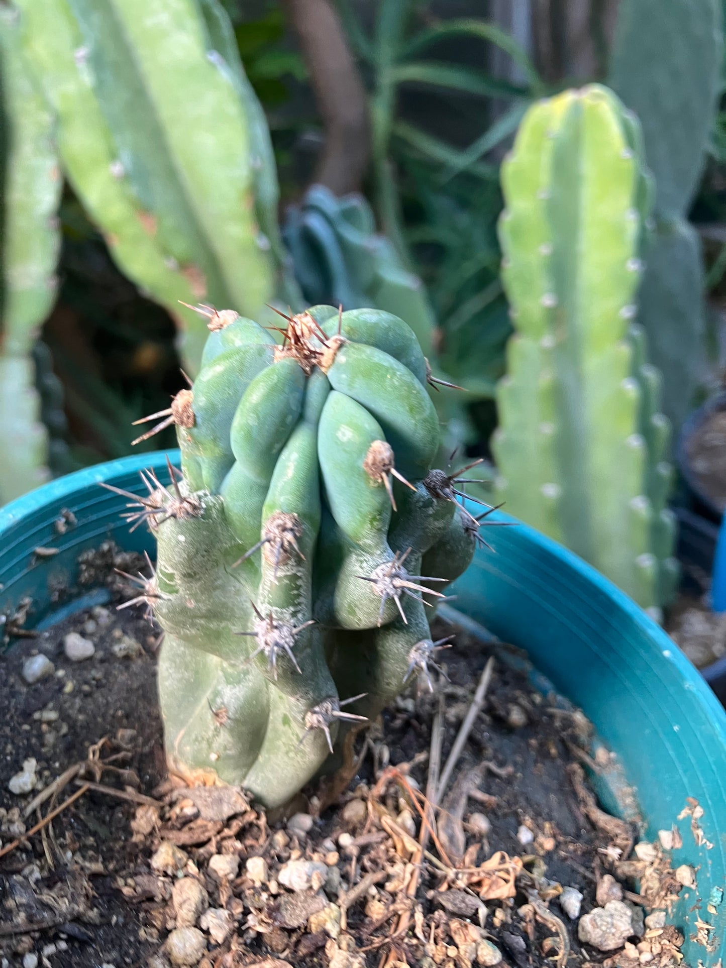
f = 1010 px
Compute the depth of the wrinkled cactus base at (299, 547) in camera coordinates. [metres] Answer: 0.188 m
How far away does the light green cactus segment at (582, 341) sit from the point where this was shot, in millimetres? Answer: 321 mm
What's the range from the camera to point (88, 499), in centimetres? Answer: 26.2 cm
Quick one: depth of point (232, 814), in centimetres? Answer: 22.5 cm
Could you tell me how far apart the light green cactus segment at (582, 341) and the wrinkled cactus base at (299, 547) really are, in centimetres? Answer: 16.6 cm
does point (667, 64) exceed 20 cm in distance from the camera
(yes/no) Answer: yes
